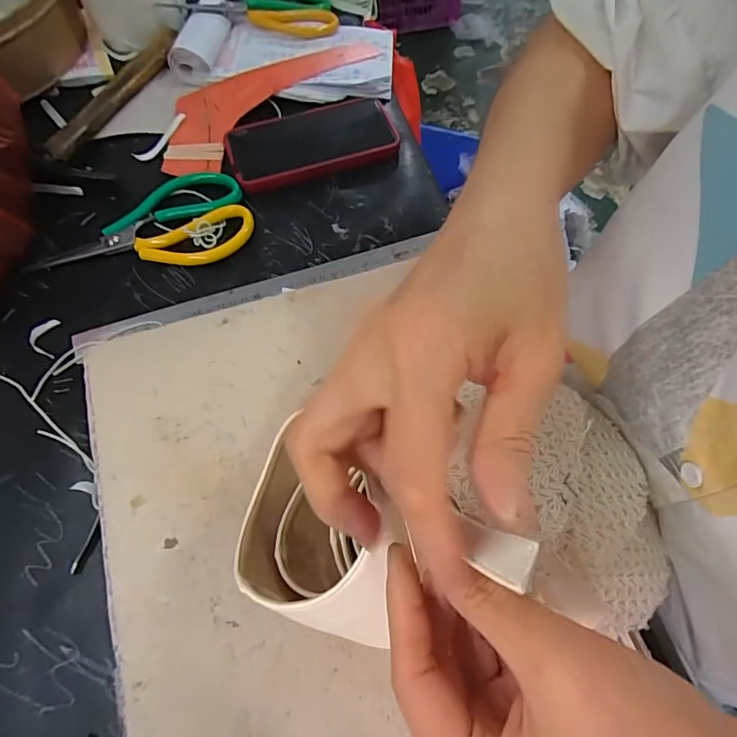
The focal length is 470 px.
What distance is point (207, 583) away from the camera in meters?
0.296

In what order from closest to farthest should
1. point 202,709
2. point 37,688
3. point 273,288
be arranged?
point 202,709
point 37,688
point 273,288

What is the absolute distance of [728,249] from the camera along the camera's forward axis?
0.197m

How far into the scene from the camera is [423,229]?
0.438m

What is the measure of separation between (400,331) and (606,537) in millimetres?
176

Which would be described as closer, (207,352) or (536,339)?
(536,339)

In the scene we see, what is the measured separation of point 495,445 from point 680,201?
15.9 cm

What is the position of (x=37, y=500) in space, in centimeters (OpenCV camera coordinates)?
(-23.3, 9.4, 34.9)

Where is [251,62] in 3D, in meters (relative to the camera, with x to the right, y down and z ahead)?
(-0.127, -0.339, 0.542)

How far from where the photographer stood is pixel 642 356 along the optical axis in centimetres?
23.6

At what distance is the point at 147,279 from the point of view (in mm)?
432

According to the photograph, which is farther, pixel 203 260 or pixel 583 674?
pixel 203 260

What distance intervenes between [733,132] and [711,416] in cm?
12.3

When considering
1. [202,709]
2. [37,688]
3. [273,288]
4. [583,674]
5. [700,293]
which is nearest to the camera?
[583,674]

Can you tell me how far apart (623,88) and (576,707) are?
0.269 meters

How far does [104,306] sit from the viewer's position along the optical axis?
1.365 feet

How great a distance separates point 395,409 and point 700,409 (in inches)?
6.72

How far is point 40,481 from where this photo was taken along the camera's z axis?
35.5 centimetres

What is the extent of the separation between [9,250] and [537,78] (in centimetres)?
42.0

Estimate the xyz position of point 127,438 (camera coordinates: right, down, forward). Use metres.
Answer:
(-0.166, 0.050, 0.340)

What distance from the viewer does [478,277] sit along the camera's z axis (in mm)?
146

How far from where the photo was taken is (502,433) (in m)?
0.146

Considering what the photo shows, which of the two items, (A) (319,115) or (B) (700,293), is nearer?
(B) (700,293)
